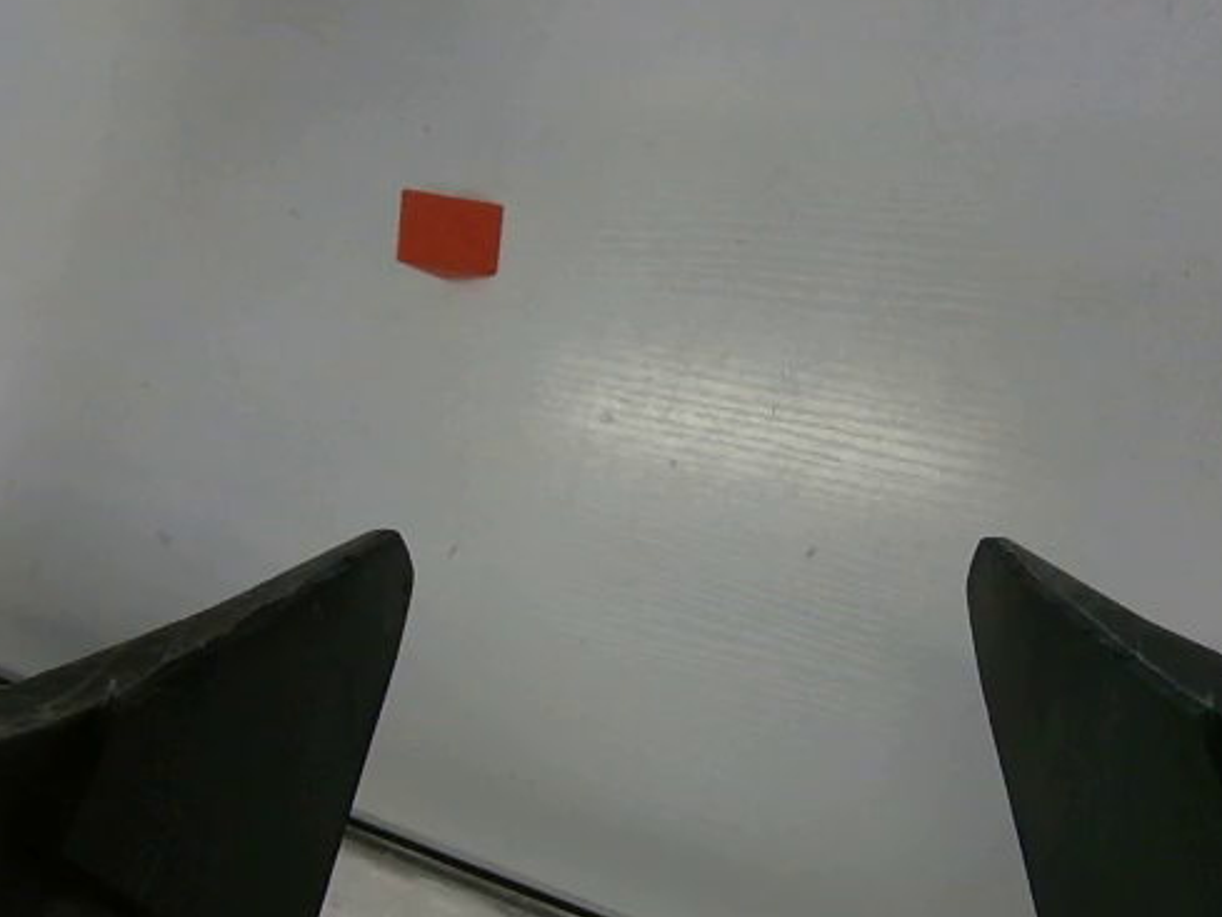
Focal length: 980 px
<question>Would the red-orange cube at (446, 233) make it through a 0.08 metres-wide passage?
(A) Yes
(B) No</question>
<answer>A</answer>
